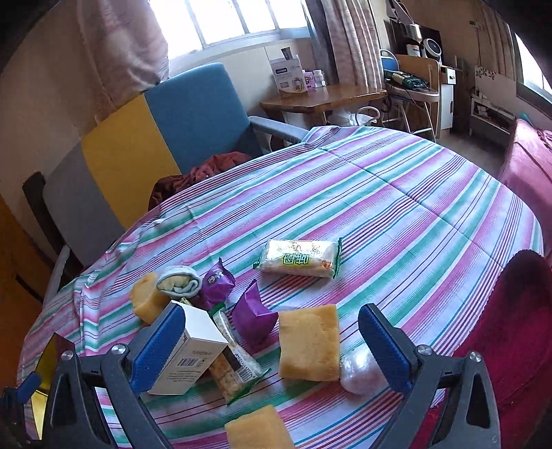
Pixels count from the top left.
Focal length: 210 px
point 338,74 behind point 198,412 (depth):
87.5 cm
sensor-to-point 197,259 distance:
33.3 cm
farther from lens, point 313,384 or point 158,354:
Point 313,384
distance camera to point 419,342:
15.8 cm
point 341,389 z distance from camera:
15.6 cm
